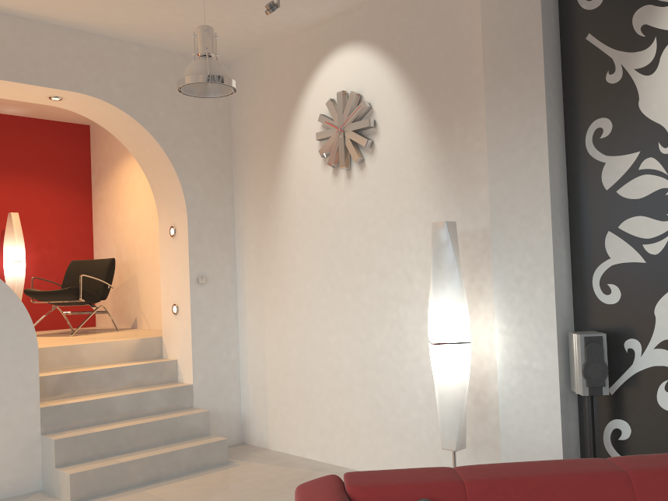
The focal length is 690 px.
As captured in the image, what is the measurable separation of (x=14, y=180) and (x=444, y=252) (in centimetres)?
585

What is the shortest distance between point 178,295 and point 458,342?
299 centimetres

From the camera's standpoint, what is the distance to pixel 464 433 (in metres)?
4.13

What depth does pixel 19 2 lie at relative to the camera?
194 inches

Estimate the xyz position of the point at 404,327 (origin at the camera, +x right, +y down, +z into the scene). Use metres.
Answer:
(0.50, 0.54, 4.89)

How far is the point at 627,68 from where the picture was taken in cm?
374

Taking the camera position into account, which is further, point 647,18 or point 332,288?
point 332,288

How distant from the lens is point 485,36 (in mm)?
4169

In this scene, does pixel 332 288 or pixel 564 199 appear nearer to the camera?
pixel 564 199

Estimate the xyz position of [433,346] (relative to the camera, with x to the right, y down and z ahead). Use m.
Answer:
(0.59, 0.57, 4.06)

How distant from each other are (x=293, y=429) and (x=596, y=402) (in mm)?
2809

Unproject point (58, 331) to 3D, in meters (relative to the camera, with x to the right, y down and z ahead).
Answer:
(-3.09, 0.91, 7.76)

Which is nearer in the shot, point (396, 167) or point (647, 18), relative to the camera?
point (647, 18)

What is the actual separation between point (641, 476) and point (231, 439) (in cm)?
439

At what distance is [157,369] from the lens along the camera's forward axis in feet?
19.8

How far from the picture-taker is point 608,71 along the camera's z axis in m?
3.82

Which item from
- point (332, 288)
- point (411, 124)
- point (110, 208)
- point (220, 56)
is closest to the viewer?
point (411, 124)

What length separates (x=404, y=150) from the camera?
4893 mm

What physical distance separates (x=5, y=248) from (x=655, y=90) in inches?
264

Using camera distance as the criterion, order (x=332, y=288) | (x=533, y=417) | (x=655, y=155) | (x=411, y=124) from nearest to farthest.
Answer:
(x=655, y=155) < (x=533, y=417) < (x=411, y=124) < (x=332, y=288)

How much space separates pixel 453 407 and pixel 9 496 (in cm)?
324

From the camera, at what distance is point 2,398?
491cm

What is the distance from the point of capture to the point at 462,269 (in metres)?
4.53
